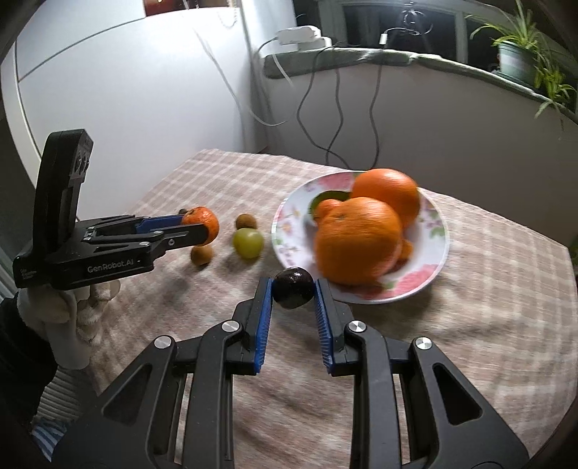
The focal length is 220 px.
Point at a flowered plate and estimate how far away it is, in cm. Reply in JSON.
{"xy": [431, 252], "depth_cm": 17.5}
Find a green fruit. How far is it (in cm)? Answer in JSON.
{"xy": [247, 243], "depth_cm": 22.6}
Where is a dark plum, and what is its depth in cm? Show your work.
Pixel: (293, 293)
Opposite edges: (283, 270), (301, 306)
Span in the image = sqrt((301 - 283)^2 + (306 - 270)^2) = 40 px
Real span ≈ 2.2 cm
Depth = focal length * real span / span in the image = 220 * 2.2 / 40 = 12.1 cm
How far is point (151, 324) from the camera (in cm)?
18.7
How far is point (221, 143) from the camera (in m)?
0.584
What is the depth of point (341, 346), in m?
0.071
